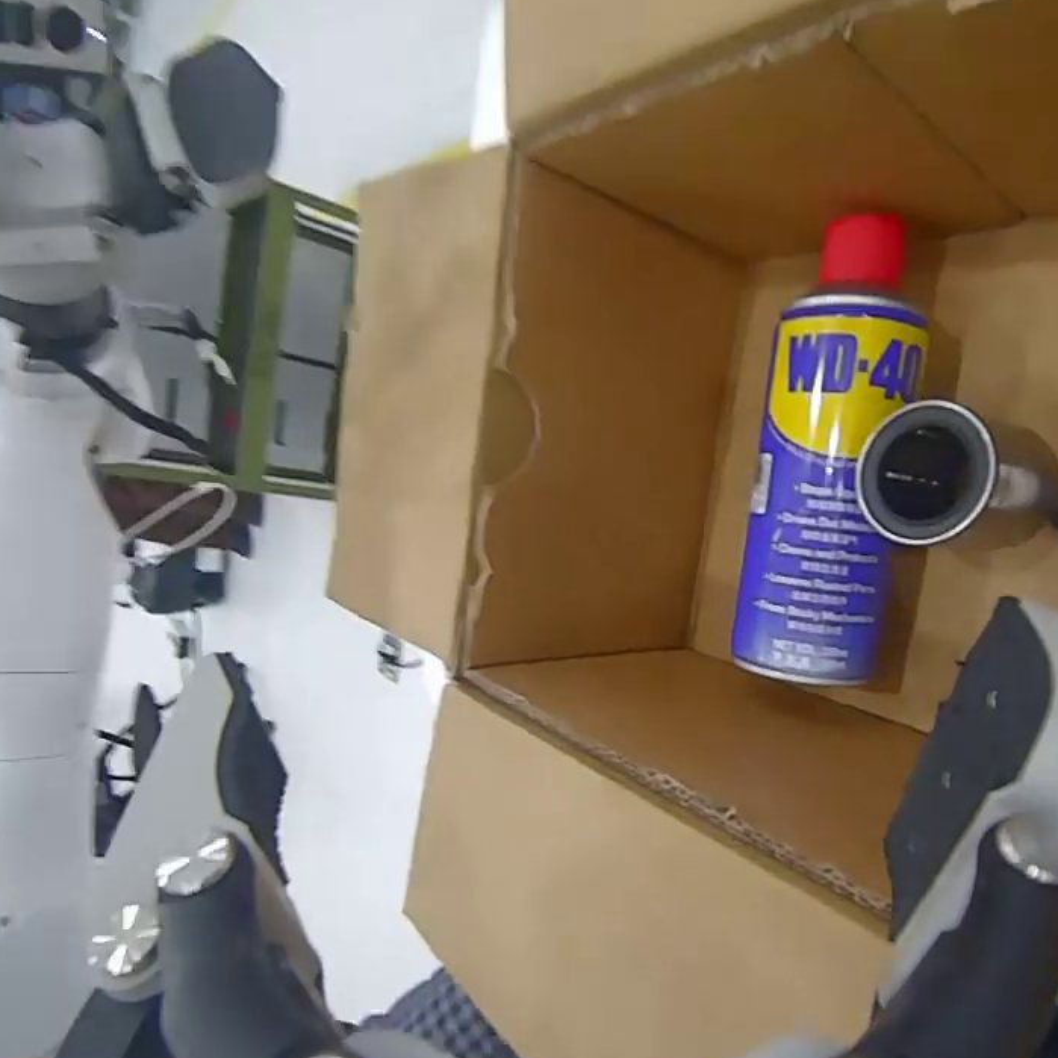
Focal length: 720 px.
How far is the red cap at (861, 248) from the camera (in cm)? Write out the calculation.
True size ≈ 3.4 cm
Edges: (824, 247), (906, 251)
Apparent size = sqrt((906 - 824)^2 + (251 - 247)^2) = 82 px
Depth = focal length * true size / apparent size = 720 * 3.4 / 82 = 29.9 cm
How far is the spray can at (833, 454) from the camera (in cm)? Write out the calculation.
True size ≈ 19.8 cm
Edges: (800, 681), (870, 214)
Apparent size = sqrt((870 - 800)^2 + (681 - 214)^2) = 472 px
Depth = focal length * true size / apparent size = 720 * 19.8 / 472 = 30.2 cm
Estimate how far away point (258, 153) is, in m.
0.26
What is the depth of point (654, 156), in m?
0.28
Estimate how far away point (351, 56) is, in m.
2.34
